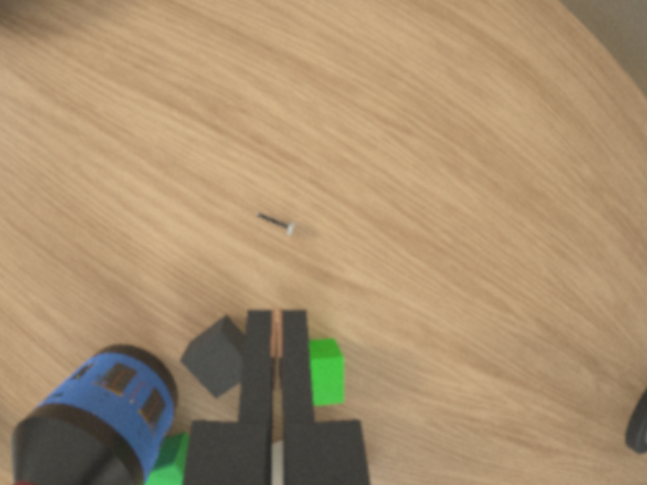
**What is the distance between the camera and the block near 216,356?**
16.4 centimeters

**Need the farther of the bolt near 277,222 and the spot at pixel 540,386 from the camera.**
the spot at pixel 540,386

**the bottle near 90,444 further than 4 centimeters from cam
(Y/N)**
Y

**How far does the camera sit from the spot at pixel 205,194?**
18.1 centimeters

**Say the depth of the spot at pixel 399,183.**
19.6 centimeters

